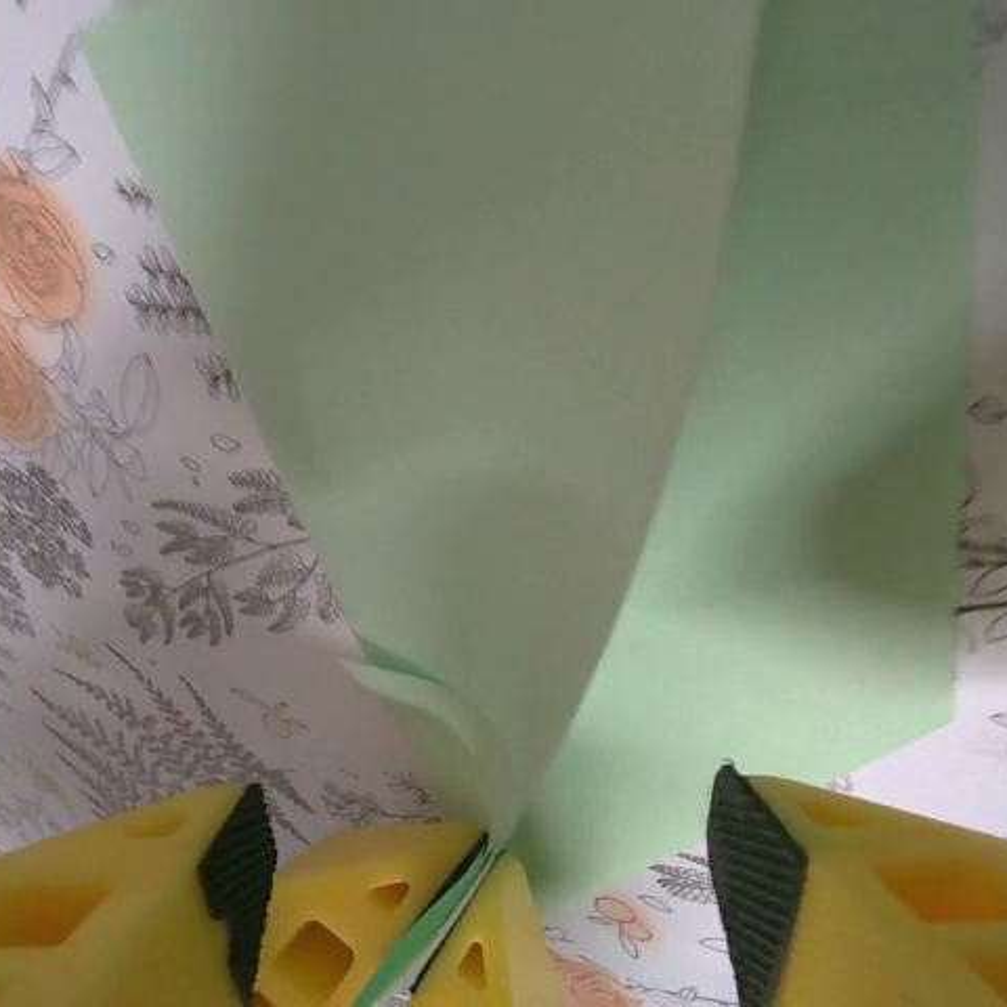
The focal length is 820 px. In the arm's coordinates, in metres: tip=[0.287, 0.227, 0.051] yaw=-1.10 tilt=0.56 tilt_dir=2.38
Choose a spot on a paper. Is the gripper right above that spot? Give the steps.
Paper: pixel (443, 210)
Spot straight below the gripper: (626, 611)
Gap right in the picture ~ -0.028 m
Gap up in the picture ~ 0.055 m
Picture right, in the arm's axes = (cos(yaw), sin(yaw)) = (cos(-1.10), sin(-1.10)) = (0.454, -0.891)
Picture up, in the arm's axes = (-sin(yaw), cos(yaw)) = (0.891, 0.454)
Move = gap right * picture right + gap up * picture up = -0.028 * (0.454, -0.891) + 0.055 * (0.891, 0.454) = (0.036, 0.050) m
Target = tip + move = (0.287, 0.227) + (0.036, 0.050) = (0.323, 0.277) m
Length of the move = sqrt(0.036**2 + 0.050**2) = 0.062 m
Lined up (within 0.02 m)? 0.062 >= 0.02, so no
